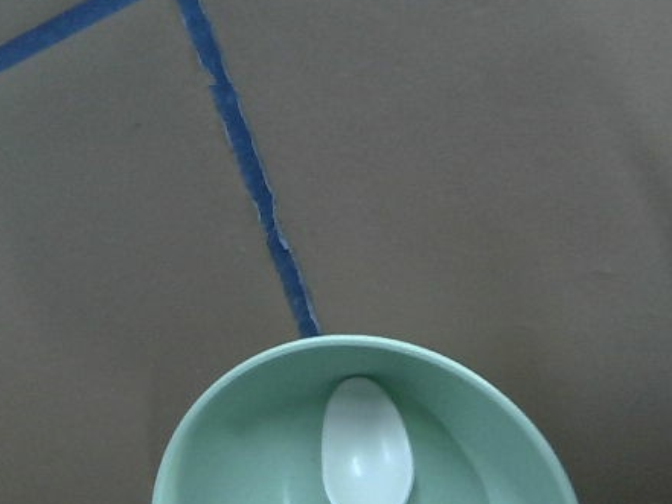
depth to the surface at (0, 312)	30 cm
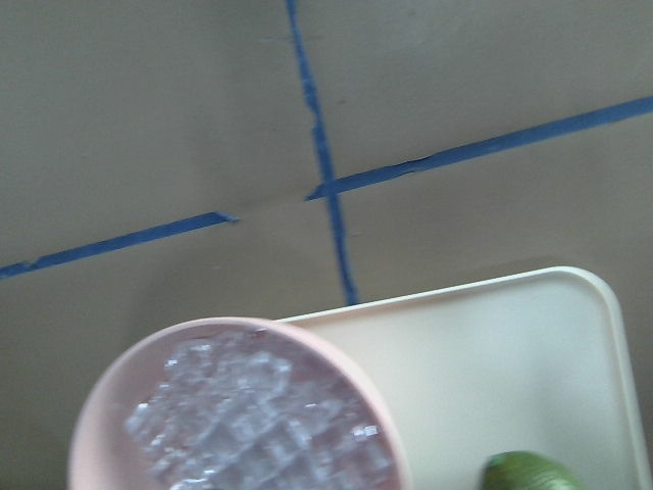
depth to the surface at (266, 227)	36 cm
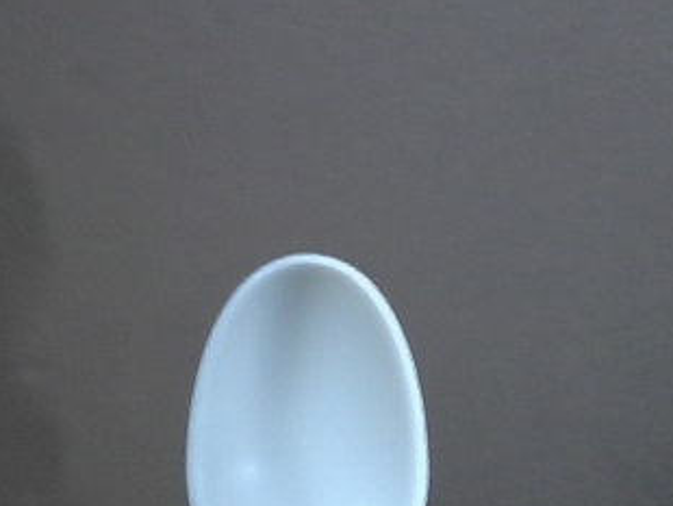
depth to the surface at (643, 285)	25 cm
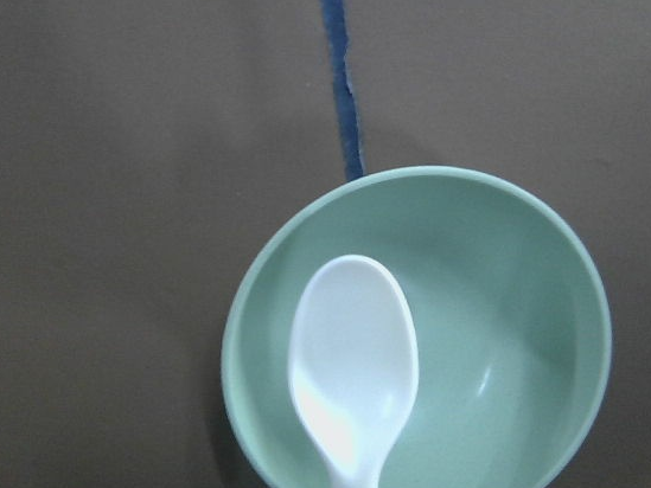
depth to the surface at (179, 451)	25 cm
